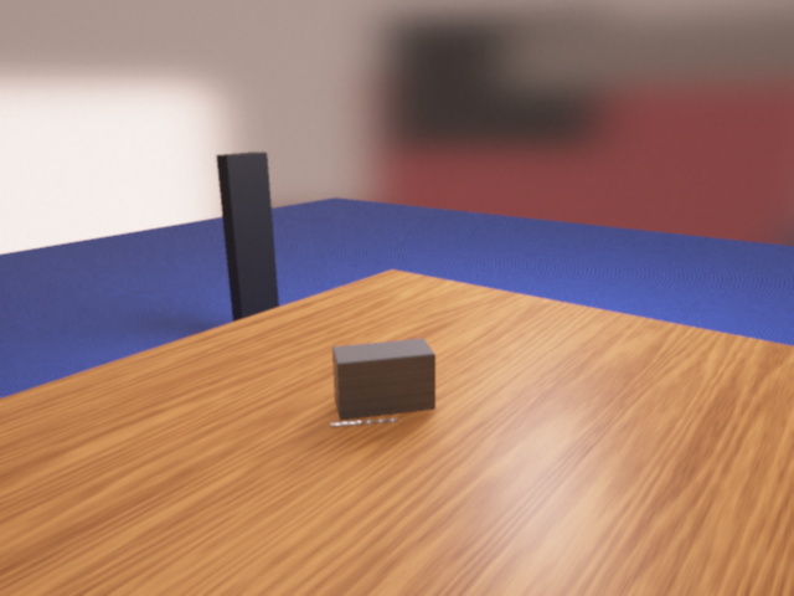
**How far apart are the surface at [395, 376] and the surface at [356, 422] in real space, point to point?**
~2.7 inches

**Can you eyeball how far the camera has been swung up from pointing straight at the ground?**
~73 deg

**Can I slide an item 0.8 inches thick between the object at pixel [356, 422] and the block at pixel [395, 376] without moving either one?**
nope

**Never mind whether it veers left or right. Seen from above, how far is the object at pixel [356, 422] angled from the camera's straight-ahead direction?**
~82 deg

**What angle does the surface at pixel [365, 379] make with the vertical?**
~0 deg

